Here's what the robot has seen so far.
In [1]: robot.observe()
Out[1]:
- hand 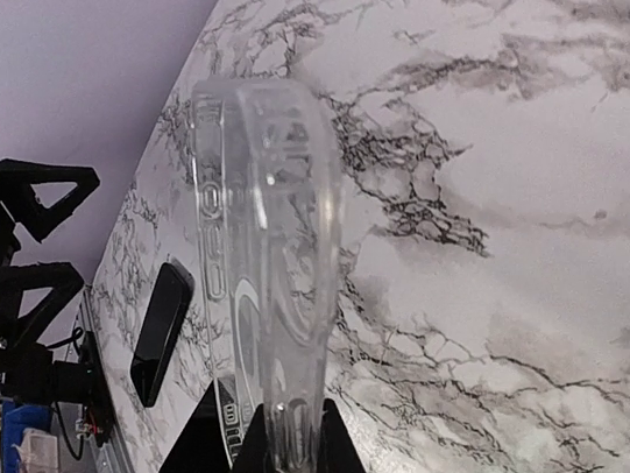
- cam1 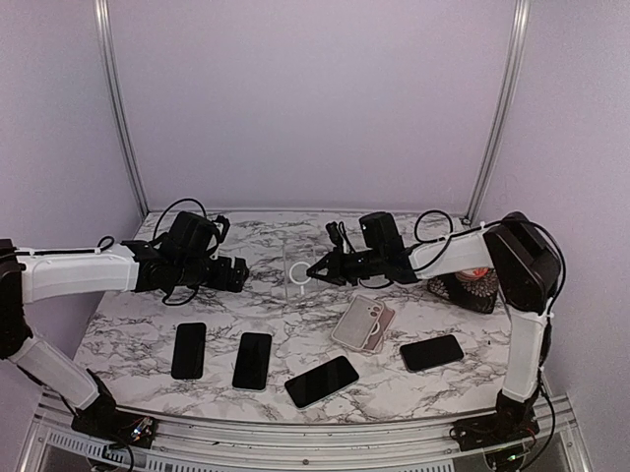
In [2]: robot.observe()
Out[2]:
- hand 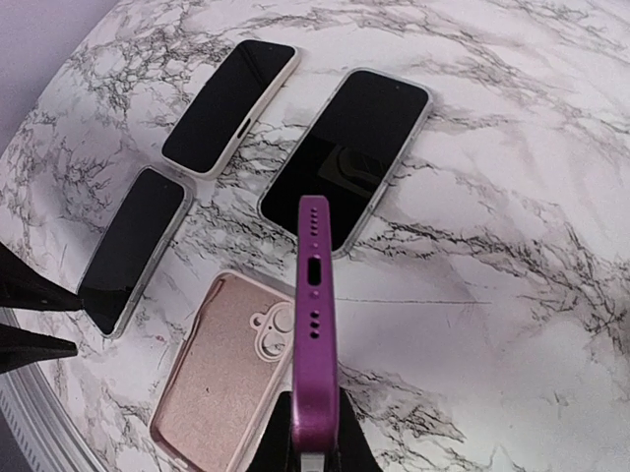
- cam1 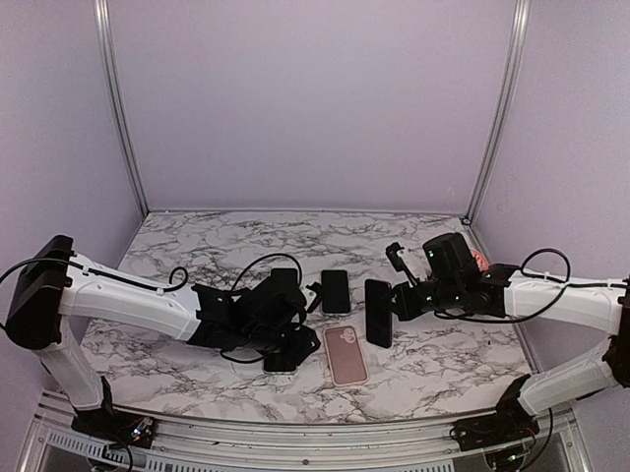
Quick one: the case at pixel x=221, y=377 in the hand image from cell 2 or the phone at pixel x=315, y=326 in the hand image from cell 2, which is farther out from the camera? the case
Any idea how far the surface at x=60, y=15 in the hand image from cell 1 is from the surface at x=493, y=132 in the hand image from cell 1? approximately 616 mm
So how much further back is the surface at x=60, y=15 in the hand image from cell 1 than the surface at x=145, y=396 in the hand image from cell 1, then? approximately 91 mm
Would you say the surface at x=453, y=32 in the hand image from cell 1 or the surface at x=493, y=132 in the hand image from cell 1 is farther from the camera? the surface at x=453, y=32 in the hand image from cell 1
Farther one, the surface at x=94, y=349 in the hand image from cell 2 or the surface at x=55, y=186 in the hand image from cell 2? the surface at x=55, y=186 in the hand image from cell 2
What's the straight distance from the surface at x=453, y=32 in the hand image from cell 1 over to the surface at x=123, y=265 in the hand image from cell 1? approximately 498 mm
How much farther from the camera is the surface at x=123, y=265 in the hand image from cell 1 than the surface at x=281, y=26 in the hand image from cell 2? 202 mm
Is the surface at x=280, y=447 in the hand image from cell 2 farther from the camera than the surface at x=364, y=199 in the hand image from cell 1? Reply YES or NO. NO
